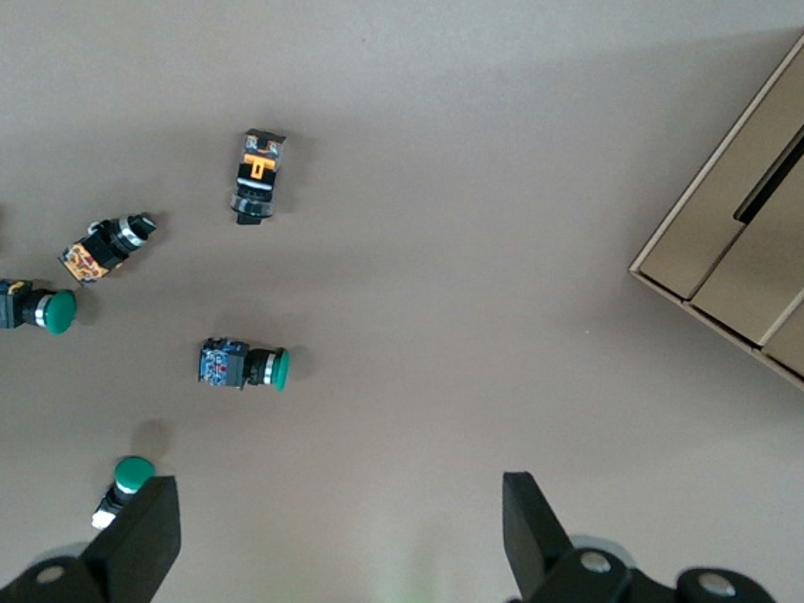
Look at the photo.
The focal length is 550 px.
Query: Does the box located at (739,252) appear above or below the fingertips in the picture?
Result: above
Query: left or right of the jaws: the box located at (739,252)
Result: right
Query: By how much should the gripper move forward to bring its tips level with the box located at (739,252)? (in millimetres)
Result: 247
